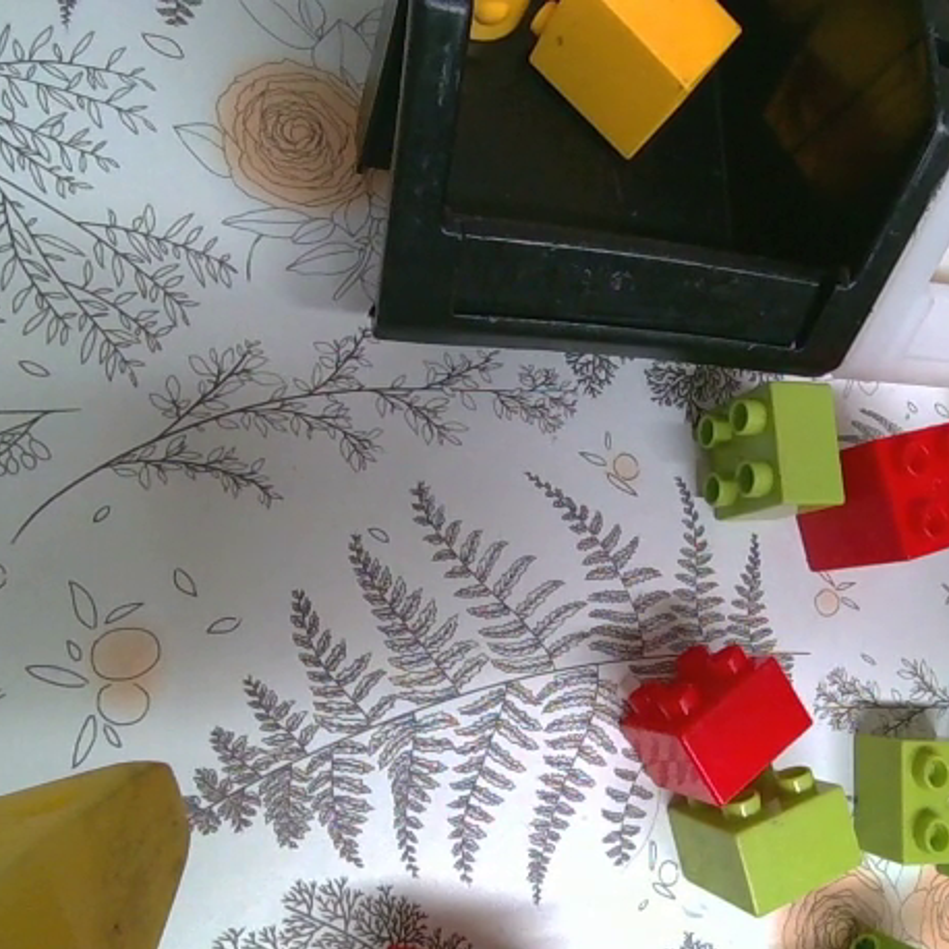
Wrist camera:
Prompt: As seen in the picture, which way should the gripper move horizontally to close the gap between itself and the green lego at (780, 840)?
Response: right

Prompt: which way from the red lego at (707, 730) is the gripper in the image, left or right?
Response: left

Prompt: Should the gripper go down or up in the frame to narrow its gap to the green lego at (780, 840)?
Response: down

